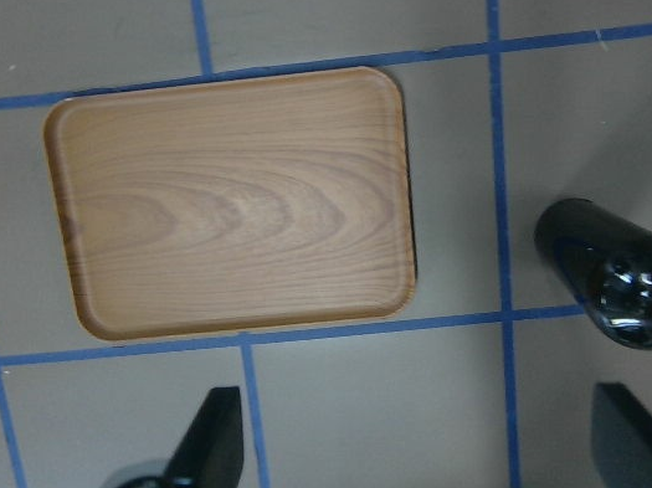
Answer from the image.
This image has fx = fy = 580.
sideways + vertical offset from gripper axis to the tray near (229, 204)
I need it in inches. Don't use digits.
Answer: Left: five inches, up: zero inches.
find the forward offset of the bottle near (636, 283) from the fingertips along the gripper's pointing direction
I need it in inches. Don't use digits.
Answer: Seven inches.
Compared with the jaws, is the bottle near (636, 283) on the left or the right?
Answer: Right.
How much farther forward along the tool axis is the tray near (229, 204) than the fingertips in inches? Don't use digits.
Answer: Fourteen inches.
